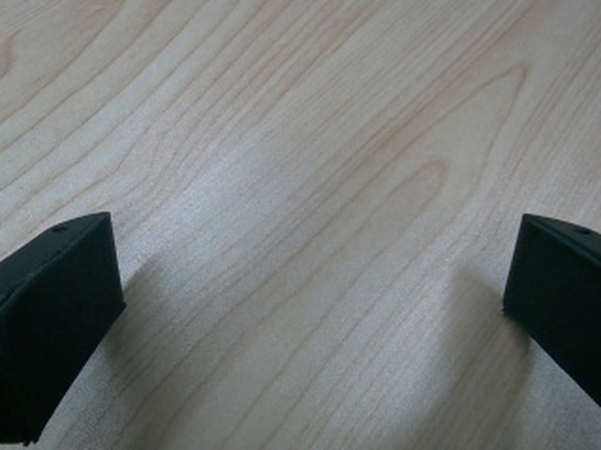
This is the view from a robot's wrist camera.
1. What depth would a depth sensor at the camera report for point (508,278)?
Roughly 9.5 centimeters.
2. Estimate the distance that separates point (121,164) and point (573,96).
Roughly 13.5 centimeters.
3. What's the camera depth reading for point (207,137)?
Roughly 11.4 centimeters.
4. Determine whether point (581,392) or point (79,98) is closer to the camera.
Point (581,392).
